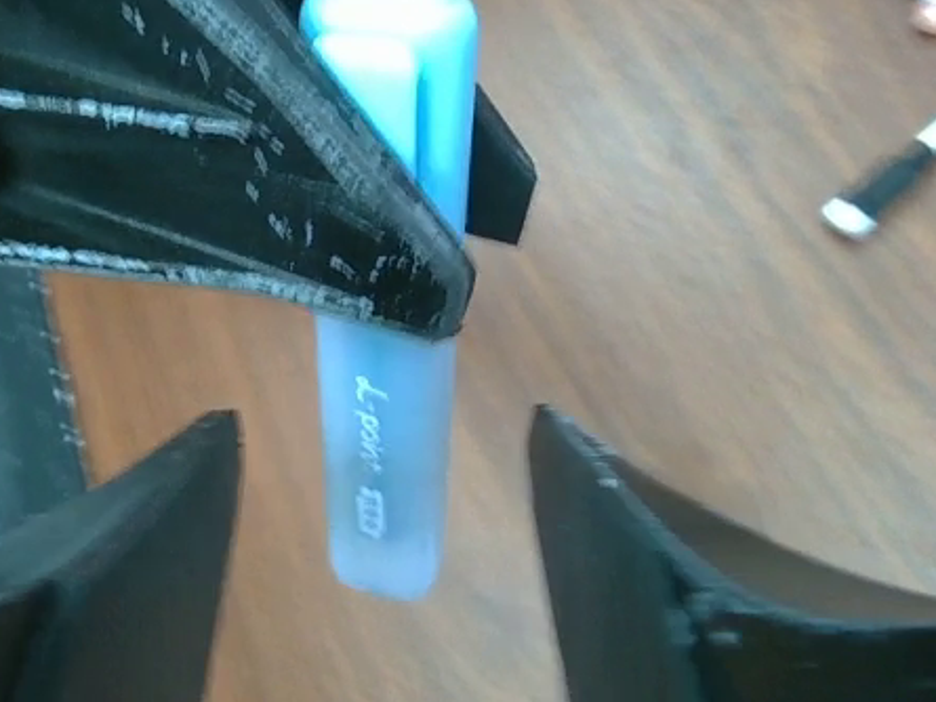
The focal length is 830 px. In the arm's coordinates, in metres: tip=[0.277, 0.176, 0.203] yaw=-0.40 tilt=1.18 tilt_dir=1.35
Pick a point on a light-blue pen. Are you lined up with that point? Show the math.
Light-blue pen: pixel (390, 421)
Spot straight below the gripper: (381, 427)
Gap right in the picture ≈ 0.010 m
Gap up in the picture ≈ -0.002 m
Picture right, in the arm's axes = (cos(yaw), sin(yaw)) = (cos(-0.40), sin(-0.40)) = (0.921, -0.389)
Picture up, in the arm's axes = (-sin(yaw), cos(yaw)) = (0.389, 0.921)
Move = gap right * picture right + gap up * picture up = 0.010 * (0.921, -0.389) + (-0.002) * (0.389, 0.921) = (0.008, -0.006) m
Goal = tip + move = (0.277, 0.176) + (0.008, -0.006) = (0.285, 0.170) m
Length of the move = sqrt(0.008^2 + (-0.006)^2) = 0.010 m
Lined up (within 0.02 m)? 0.010 < 0.02, so yes
